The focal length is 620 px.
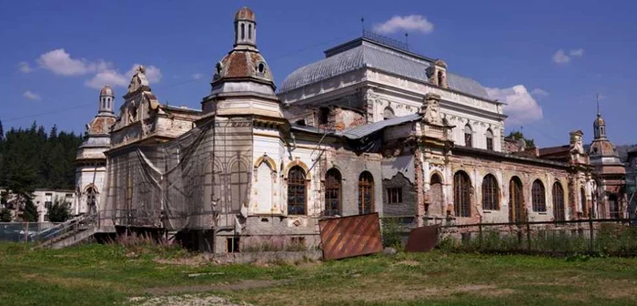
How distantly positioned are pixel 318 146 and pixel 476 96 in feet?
67.5

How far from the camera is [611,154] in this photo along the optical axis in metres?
50.7

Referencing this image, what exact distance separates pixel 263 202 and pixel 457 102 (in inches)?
870

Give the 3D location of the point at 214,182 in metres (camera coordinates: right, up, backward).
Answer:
(-4.17, -1.18, -24.66)

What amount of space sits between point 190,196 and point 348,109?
12667 millimetres

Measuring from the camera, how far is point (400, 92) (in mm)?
39250

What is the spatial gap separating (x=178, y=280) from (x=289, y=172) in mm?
11008

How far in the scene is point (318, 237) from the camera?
90.2ft

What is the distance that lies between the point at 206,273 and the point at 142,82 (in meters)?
15.7

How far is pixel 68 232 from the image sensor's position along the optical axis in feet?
110

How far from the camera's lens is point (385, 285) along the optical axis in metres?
16.4

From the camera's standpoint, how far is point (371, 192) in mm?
30969

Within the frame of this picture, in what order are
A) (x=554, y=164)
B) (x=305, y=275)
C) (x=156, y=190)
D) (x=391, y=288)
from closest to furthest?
(x=391, y=288) → (x=305, y=275) → (x=156, y=190) → (x=554, y=164)

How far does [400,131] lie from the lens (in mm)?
30875

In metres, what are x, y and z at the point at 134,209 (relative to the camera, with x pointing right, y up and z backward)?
(-9.11, -2.77, -30.45)

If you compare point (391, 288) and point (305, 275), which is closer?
point (391, 288)

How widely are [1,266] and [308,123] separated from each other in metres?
17.4

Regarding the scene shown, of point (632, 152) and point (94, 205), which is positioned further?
point (632, 152)

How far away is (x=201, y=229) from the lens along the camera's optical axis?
24703mm

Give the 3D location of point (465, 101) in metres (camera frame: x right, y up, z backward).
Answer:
(10.52, 3.68, -44.09)

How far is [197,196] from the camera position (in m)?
25.2

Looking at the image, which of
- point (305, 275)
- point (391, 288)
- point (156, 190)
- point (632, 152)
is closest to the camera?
point (391, 288)

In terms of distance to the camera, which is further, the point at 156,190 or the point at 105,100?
the point at 105,100
